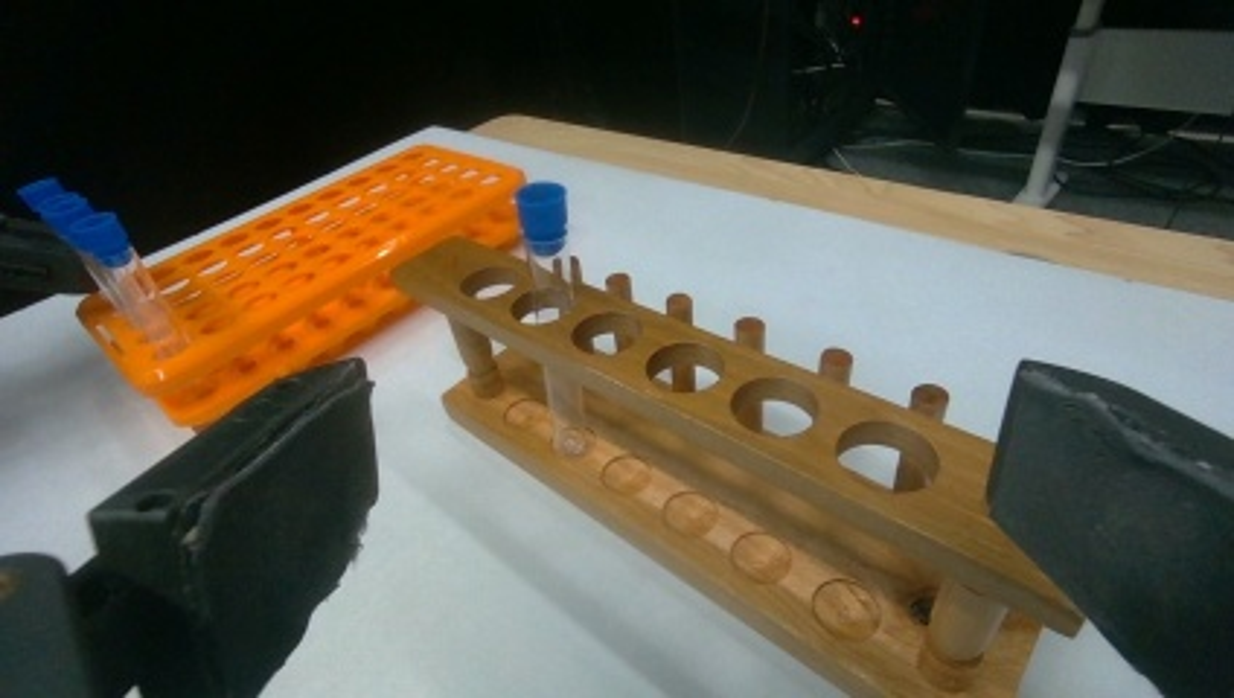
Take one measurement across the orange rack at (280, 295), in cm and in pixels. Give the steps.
Actual size: about 23.6 cm
Opposite edges: (122, 373), (523, 179)
Apparent size = sqrt((523 - 122)^2 + (373 - 179)^2) = 445 px
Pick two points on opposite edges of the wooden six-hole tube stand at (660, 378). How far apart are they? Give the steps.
Actual size: about 24.0 cm
Opposite edges: (458, 239), (1035, 637)
Apparent size = sqrt((1035 - 458)^2 + (637 - 239)^2) = 701 px
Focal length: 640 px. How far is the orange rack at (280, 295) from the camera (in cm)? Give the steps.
Depth = focal length * actual size / apparent size = 640 * 23.6 / 445 = 33.9 cm
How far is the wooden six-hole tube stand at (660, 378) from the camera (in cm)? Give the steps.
Depth = focal length * actual size / apparent size = 640 * 24.0 / 701 = 21.9 cm
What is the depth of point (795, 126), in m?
1.698
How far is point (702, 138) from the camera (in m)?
1.707
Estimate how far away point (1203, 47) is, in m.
1.233
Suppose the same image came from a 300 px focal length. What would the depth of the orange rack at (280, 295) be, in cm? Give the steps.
Depth = focal length * actual size / apparent size = 300 * 23.6 / 445 = 15.9 cm
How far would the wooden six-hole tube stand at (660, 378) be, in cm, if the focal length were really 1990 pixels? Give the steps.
Depth = focal length * actual size / apparent size = 1990 * 24.0 / 701 = 68.1 cm
